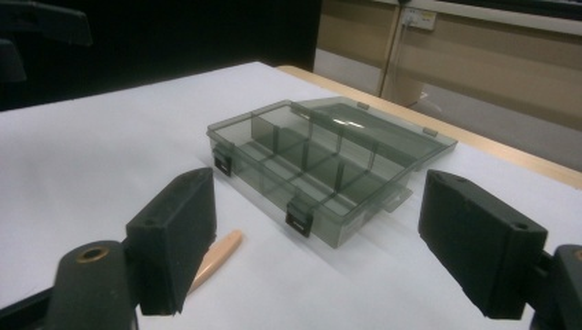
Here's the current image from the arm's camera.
Query: Between the spot at pixel (85, 205) and the spot at pixel (150, 116), which is nearer the lens?
Result: the spot at pixel (85, 205)
Query: Hey, which is nearer the camera, the spot at pixel (77, 194) or the spot at pixel (128, 165)?
Result: the spot at pixel (77, 194)
Query: Which is at a greater distance from the camera, the spot at pixel (217, 299) or the spot at pixel (106, 250)?
Result: the spot at pixel (217, 299)
Query: i need the depth for the spot at pixel (242, 300)
Report lengths in cm.
Result: approximately 21.4 cm
Query: What is the Euclidean distance between the spot at pixel (217, 299) and the spot at pixel (128, 165), in cm?
Result: approximately 20.6 cm
